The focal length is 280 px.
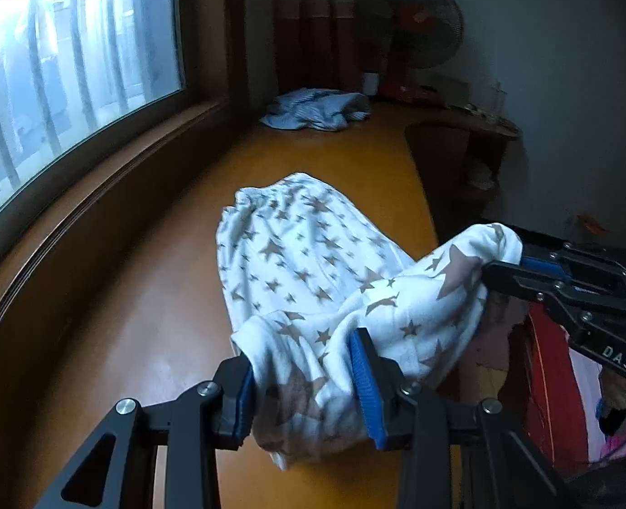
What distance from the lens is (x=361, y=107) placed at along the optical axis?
733 millimetres

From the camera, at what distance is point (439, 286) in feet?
0.42

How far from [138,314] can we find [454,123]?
1.14 meters

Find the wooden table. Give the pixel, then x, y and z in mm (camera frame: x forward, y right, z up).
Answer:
[157, 359], at (220, -146, -98)

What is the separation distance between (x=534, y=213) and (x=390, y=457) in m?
1.81

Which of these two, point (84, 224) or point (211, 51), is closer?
point (84, 224)

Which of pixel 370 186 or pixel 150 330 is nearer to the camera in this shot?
pixel 150 330

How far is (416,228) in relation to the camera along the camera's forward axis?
35.9 cm

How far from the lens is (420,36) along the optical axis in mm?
870

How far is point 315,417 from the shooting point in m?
0.10

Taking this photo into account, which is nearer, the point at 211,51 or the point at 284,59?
the point at 211,51

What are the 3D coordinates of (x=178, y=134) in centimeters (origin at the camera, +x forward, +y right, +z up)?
(41.5, -23.5, 21.0)

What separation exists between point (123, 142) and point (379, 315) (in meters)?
0.53

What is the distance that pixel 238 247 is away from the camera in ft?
0.94

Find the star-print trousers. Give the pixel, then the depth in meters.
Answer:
(316, 268), 0.261 meters

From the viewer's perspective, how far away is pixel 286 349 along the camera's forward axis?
0.356 ft

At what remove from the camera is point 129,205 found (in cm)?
33.2

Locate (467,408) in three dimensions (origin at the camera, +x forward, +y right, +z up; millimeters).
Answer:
(68, 49, -48)

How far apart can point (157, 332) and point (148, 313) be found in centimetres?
2.9

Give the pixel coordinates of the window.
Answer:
(44,86)
